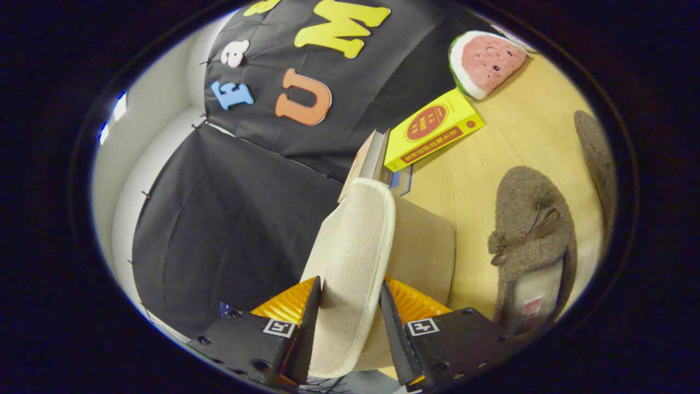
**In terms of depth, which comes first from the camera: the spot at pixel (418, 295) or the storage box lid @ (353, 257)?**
the spot at pixel (418, 295)

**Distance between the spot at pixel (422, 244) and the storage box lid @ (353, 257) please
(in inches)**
That's roughly 3.4 in.

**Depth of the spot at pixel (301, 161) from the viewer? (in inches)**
Looks like 42.7 in.

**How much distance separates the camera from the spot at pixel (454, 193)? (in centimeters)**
It's about 27.3 cm away.

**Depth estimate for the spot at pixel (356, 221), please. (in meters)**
Approximately 0.145 m.

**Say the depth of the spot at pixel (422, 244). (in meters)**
0.174 m from the camera.

